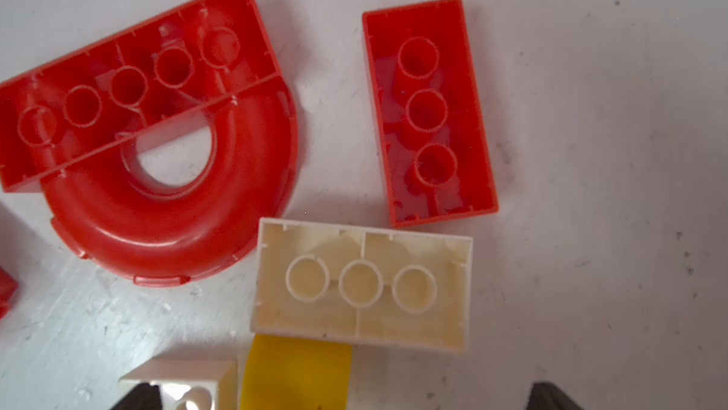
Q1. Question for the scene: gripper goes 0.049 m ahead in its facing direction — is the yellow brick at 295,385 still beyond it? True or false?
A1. false

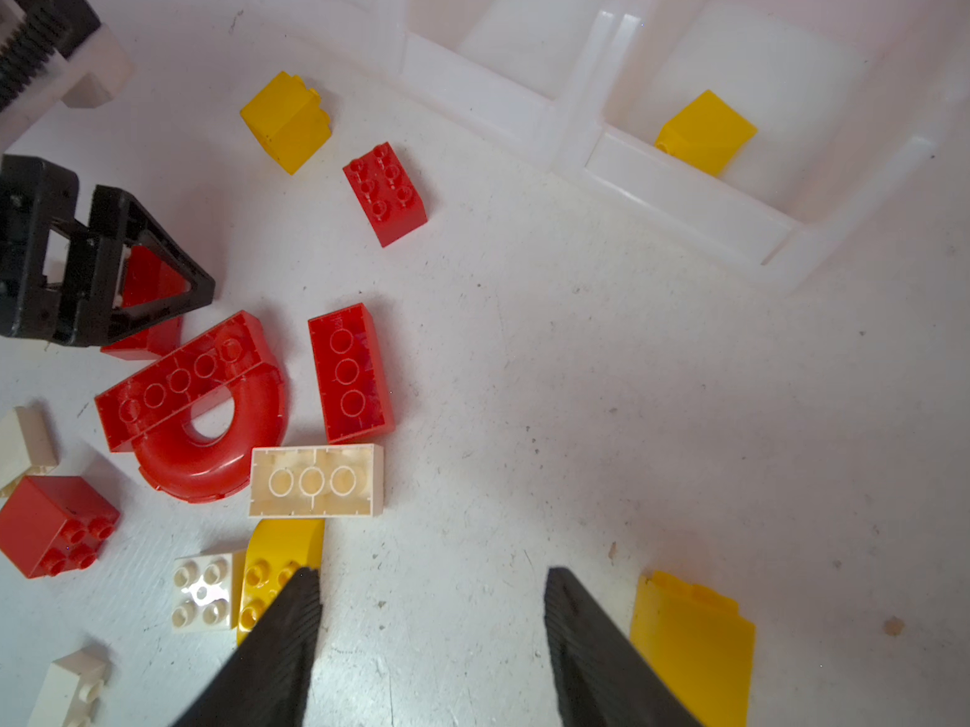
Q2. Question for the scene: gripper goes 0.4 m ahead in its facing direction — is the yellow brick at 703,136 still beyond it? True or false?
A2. false

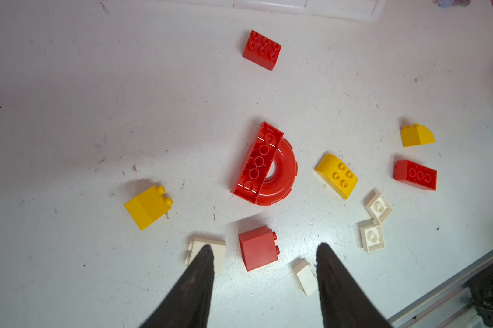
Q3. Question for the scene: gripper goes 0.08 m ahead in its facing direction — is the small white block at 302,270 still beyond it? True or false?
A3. true

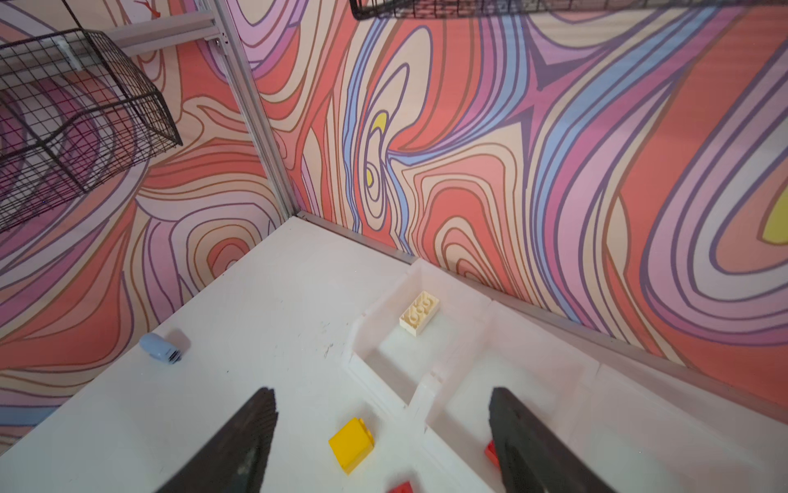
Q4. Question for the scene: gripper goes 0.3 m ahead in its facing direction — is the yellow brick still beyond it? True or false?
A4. false

